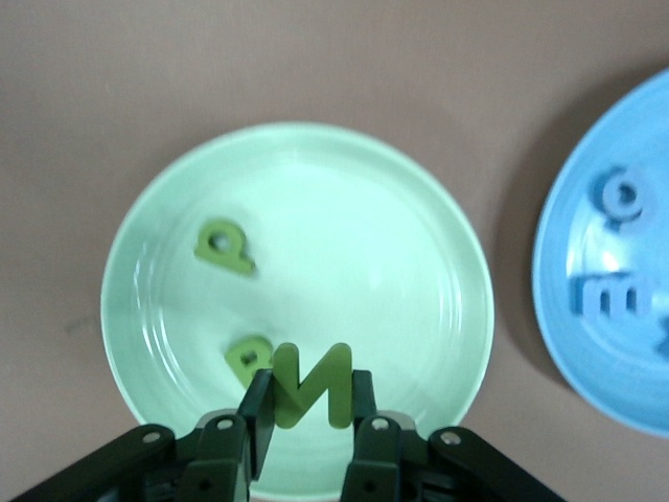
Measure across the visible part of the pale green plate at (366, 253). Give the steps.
True size: about 18.8 cm
Edges: (104, 279), (489, 279)
Size in the image = 489 - 104 = 385 px
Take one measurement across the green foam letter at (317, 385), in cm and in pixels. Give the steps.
True size: about 2.8 cm
Edges: (275, 385), (351, 385)
Size in the image = 351 - 275 = 76 px
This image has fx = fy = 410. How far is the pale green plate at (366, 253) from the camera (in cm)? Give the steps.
Depth = focal length * true size / size in the image = 410 * 18.8 / 385 = 20.0 cm
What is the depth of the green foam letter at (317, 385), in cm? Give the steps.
Depth = focal length * true size / size in the image = 410 * 2.8 / 76 = 15.1 cm
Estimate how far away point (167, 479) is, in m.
0.10
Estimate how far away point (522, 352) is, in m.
0.23
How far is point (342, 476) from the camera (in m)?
0.23
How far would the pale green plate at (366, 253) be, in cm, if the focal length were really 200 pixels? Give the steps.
Depth = focal length * true size / size in the image = 200 * 18.8 / 385 = 9.8 cm
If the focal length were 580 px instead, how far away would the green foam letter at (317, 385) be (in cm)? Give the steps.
Depth = focal length * true size / size in the image = 580 * 2.8 / 76 = 21.4 cm
